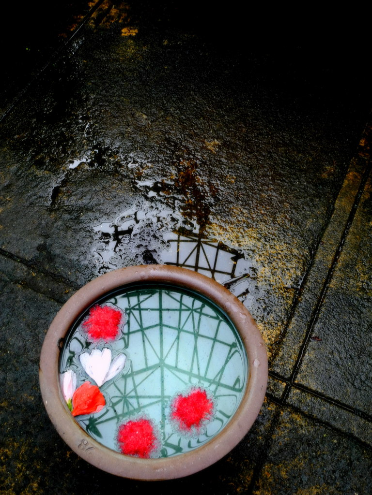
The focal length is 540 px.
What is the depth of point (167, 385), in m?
0.932
